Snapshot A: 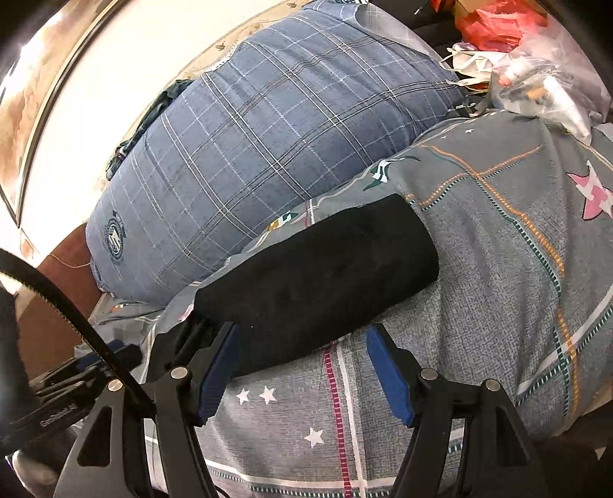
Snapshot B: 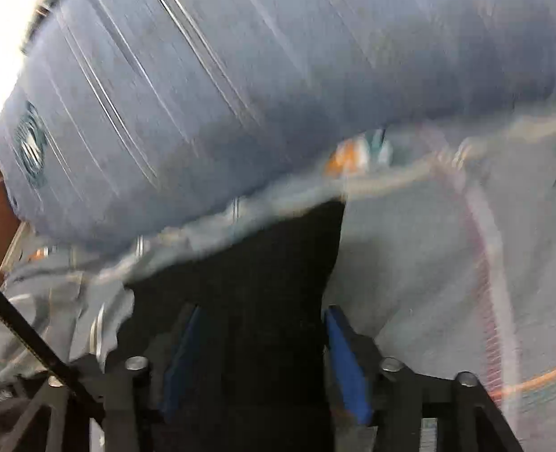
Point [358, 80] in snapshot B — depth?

approximately 237 mm

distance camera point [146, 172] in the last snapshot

approximately 333 mm

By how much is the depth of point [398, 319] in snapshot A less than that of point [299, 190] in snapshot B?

136 mm

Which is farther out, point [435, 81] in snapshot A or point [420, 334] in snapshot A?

point [435, 81] in snapshot A

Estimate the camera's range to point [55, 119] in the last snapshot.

approximately 305 mm

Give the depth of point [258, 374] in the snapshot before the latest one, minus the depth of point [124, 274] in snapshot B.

-190 mm

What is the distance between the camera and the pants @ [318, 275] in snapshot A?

approximately 210 mm

